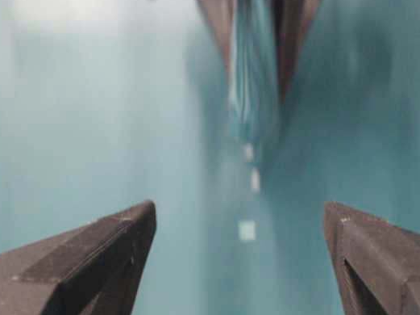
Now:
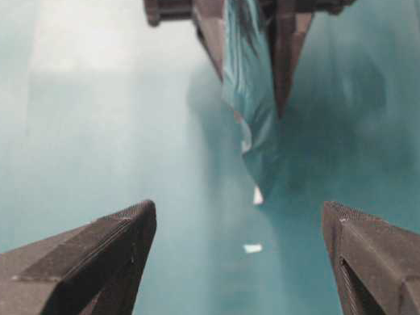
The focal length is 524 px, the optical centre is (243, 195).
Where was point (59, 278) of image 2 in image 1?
on the gripper
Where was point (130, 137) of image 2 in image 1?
[124, 111]
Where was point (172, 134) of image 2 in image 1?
[169, 109]
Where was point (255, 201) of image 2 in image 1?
[254, 185]
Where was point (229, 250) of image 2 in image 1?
[226, 236]
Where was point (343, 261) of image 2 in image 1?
on the gripper
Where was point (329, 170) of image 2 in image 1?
[331, 154]
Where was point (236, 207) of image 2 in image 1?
[234, 191]
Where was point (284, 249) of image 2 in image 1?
[281, 236]
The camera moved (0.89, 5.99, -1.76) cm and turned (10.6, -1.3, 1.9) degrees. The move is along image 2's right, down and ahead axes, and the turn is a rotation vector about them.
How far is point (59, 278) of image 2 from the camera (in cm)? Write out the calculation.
Match in image 1: it moves with the camera, so can't triangulate
Estimated depth ≈ 9.6 cm
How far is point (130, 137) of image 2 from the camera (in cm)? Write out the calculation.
Match in image 1: (124, 111)
Lens distortion: small
Without the rotation = (124, 111) rotated by (-10.6, 1.3, -1.9) degrees = (137, 213)
Parallax in y = 213 - 137 = 76 px
Pixels from centre = 213 - 195 = 18 px
Depth = (focal length · move down - pixels from centre · move ahead) / parallax = (524 · 5.99 - 18 · (-1.76)) / 76 = (3138.76 - (-31.68)) / 76 = 3170.44 / 76 = 41.7 cm
